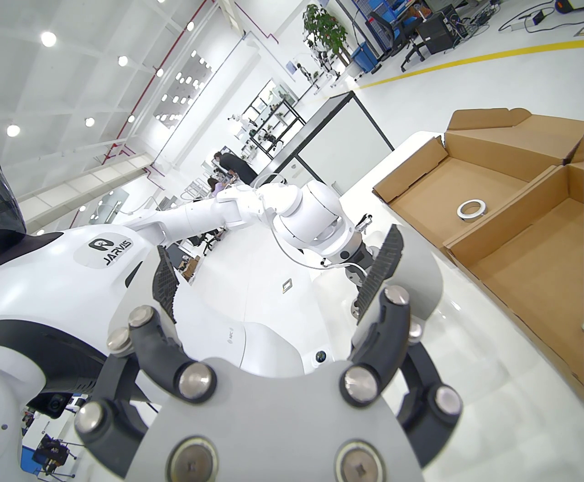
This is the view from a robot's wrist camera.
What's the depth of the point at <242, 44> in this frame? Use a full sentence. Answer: The point at <242, 44> sits 487.7 cm from the camera.
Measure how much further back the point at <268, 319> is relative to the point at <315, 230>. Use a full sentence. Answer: Behind the point at <315, 230>, at a greater camera distance, sits the point at <268, 319>, by 165.3 cm.
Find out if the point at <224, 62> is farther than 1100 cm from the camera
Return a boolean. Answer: False
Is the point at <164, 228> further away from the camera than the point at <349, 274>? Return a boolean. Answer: True
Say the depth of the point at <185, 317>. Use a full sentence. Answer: The point at <185, 317> sits 41.3 cm from the camera.
